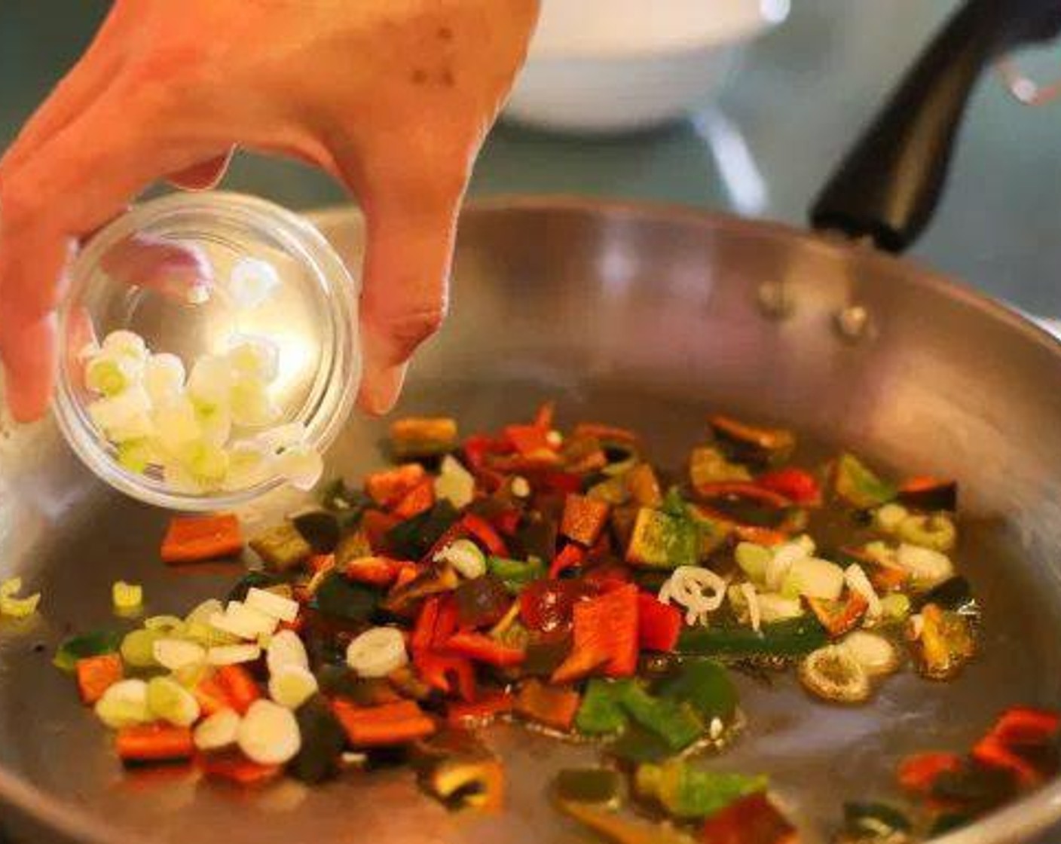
- How wide should I open the fingers to get around the white onion piece at (x=268, y=734)? Reply in plain English.
- It's about 15 millimetres across.
- how big is the diced red bell pepper at (x=382, y=723) lengthwise
Reply in plain English.
- Probably 22 millimetres.
- How much length does the chopped green pepper at (x=753, y=640) have? Reply in plain English.
- I'd guess 36 millimetres.
- Is the clear plastic container at (x=205, y=319) more than 34 millimetres in width? Yes or no?
- Yes.
- Could you figure out which of the clear plastic container at (x=205, y=319) and the chopped vegetable at (x=693, y=788) is farther away? Reply in plain English.
- I'd go with the clear plastic container.
- What is the true length of the chopped vegetable at (x=693, y=788), not its size in pixels? Reply in plain English.
- around 28 millimetres
- Need depth of the diced red bell pepper at (x=382, y=723) from the camera. Reply in plain English.
- 574 millimetres, roughly.
